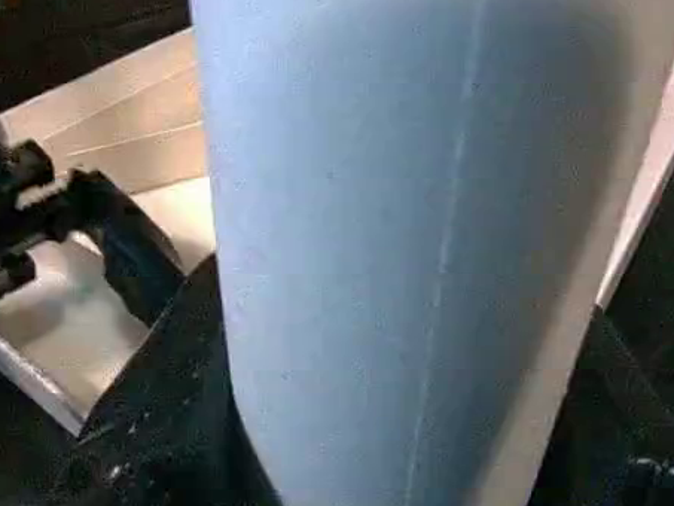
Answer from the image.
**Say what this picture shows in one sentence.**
A large, smooth, pale object fills the middle of the view, with a black mechanical device and a light-coloured tray-like surface to its left.

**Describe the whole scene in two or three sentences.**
A smooth, pale object with a bluish tint and a faint light line running down it dominates the view. To the left, a black mechanical device sits over a light-coloured, tray-like surface with a raised edge. The surroundings are mostly dark, with black material near the bottom.

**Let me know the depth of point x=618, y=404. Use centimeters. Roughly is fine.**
approx. 7 cm

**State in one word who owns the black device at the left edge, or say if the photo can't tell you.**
Unknown

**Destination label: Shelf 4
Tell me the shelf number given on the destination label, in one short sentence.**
The label says shelf 4.

